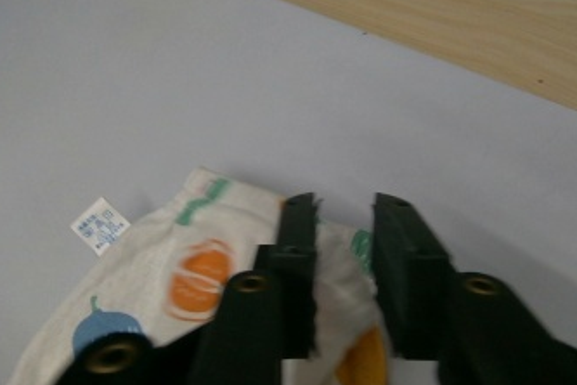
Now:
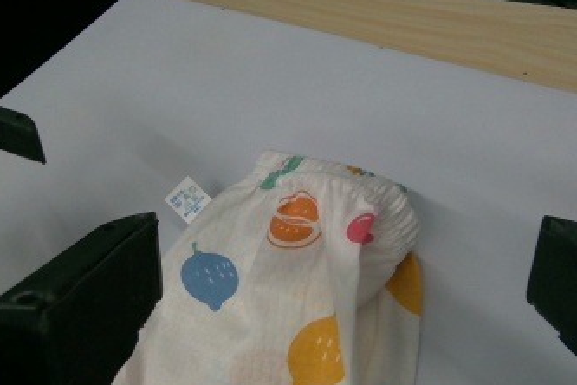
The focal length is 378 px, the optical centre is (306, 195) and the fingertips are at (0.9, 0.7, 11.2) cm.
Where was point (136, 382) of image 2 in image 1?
out of view
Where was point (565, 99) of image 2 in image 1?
out of view
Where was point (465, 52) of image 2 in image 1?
[467, 46]
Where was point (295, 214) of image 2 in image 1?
[203, 272]
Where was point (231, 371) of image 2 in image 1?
out of view
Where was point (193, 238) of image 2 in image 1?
[92, 290]
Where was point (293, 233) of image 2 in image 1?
[197, 300]
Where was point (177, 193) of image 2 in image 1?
[87, 218]
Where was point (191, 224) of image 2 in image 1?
[93, 269]
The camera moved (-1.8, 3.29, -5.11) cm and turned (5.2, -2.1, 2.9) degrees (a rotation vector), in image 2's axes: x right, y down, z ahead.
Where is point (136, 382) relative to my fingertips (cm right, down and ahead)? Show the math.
Match in image 1: out of view, so can't triangulate
Depth ≈ 18.7 cm
Right of the camera = (x - centre x) * depth / focal length = (136 - 306) * 18.7 / 378 = -8.4 cm
Down from the camera = (y - centre y) * depth / focal length = (382 - 195) * 18.7 / 378 = 9.3 cm
From the fingertips = (right, down, depth) - fingertips = (-8.4, 9.3, 18.7) - (0.9, 0.7, 11.2) = (-9.3, 8.6, 7.5) cm
Between the fingers? no
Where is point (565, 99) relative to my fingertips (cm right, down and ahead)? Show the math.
Match in image 1: out of view, so can't triangulate
Depth ≈ 20.6 cm
Right of the camera ≈ 14.3 cm
Down from the camera ≈ -5.3 cm
From the fingertips = (right, down, depth) - fingertips = (14.3, -5.3, 20.6) - (0.9, 0.7, 11.2) = (13.4, -6.0, 9.4) cm
Between the fingers? no
